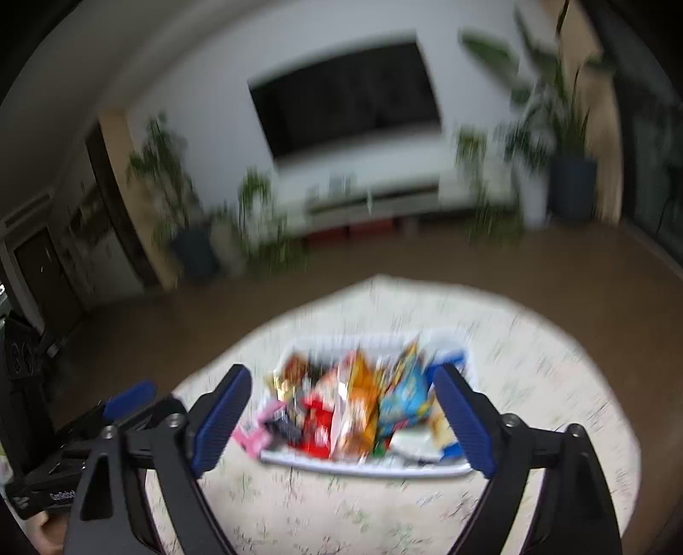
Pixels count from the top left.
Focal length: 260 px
Question: please estimate depth for the tray at (362,468)
Roughly is fine. Don't use digits.
Answer: Twenty-three centimetres

Question: please estimate depth for the spot at (162,379)
Roughly is fine. Don't use digits.
Answer: One hundred twenty-nine centimetres

Question: please estimate depth for the spot at (243,287)
Roughly is fine. Don't use digits.
Answer: Two hundred centimetres

Question: please estimate depth for the spot at (376,482)
Roughly is fine. Don't use digits.
Answer: Twenty-three centimetres

Question: please estimate depth for the spot at (488,431)
Roughly is fine. Don't use digits.
Answer: Seven centimetres

Question: please estimate depth for the spot at (334,318)
Roughly is fine. Don't use digits.
Answer: Fifty centimetres

Question: depth of the spot at (406,140) relative to the spot at (298,495), how much more
Roughly is fine. Don't use digits.
Answer: One hundred sixty-four centimetres

